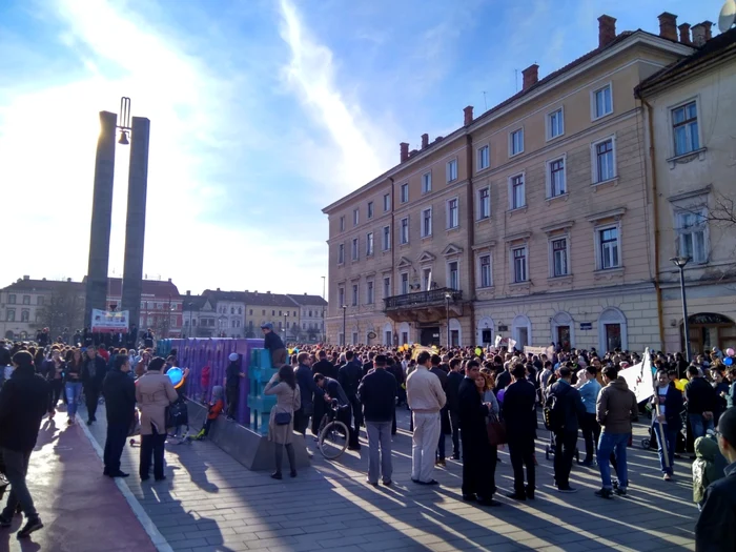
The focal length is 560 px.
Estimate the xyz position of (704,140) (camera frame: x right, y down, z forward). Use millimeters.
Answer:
(13728, -5526, 22766)

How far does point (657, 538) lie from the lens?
6258mm

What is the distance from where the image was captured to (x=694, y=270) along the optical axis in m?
22.8

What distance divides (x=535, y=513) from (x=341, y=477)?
3.21 metres

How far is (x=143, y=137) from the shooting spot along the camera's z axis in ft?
112

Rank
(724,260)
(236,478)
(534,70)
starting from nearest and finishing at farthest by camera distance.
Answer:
(236,478) → (724,260) → (534,70)

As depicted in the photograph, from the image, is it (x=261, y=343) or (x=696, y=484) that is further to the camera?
(x=261, y=343)

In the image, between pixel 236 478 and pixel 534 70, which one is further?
pixel 534 70

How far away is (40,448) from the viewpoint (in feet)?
36.3

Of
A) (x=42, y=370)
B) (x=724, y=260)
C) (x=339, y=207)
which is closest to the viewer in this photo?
(x=42, y=370)

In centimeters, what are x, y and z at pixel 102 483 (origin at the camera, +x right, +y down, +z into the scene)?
(-402, 314, 847)

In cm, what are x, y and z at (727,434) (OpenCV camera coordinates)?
(178, 79, 277)

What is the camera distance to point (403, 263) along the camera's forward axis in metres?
42.7

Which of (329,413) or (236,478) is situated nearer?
(236,478)

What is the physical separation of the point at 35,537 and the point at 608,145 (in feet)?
89.8

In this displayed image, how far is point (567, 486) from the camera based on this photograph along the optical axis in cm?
834

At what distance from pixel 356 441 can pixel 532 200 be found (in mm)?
22800

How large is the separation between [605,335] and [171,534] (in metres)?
24.0

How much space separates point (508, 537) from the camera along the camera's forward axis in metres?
6.24

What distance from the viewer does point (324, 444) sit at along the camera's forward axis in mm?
10602

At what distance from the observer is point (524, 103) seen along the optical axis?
3156 centimetres

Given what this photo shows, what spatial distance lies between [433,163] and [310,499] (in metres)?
35.2

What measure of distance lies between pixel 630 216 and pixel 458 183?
13.8 metres
